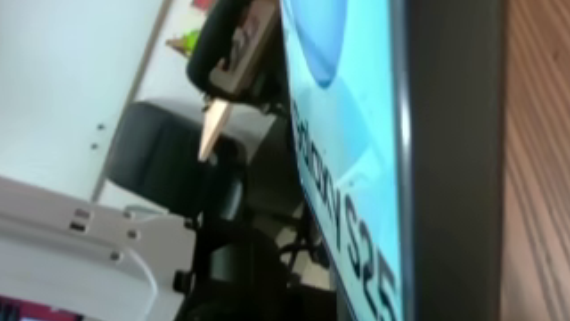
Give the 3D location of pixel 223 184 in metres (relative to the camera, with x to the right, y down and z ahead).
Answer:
(-0.246, 0.101, 2.481)

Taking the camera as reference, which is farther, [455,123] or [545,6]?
[545,6]

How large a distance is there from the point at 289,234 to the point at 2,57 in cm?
134.0

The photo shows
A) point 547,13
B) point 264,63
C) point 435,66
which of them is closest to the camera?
point 435,66

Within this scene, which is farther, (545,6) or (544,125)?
(545,6)

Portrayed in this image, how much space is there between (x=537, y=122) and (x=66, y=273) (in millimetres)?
290

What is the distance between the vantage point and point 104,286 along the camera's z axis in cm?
33.7

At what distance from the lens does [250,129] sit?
2.71 meters

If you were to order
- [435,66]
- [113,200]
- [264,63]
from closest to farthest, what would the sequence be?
[435,66], [264,63], [113,200]

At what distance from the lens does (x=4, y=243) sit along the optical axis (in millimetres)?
322

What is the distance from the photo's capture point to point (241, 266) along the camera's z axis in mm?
362

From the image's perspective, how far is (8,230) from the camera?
1.053ft

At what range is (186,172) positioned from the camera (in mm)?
2520

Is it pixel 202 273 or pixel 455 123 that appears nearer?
pixel 455 123

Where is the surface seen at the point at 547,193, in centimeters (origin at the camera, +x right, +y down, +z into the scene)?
(15.3, 1.9, 31.9)

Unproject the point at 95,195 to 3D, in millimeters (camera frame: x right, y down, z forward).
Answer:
(-850, 159, 2780)

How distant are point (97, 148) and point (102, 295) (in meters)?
2.45

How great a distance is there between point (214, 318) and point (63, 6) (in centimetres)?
226.1

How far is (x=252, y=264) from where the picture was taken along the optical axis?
36.8 cm

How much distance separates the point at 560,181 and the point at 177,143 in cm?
228.6

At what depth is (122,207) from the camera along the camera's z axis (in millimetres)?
2782

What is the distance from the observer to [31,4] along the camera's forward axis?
233.9 centimetres

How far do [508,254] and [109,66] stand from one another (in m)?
2.35
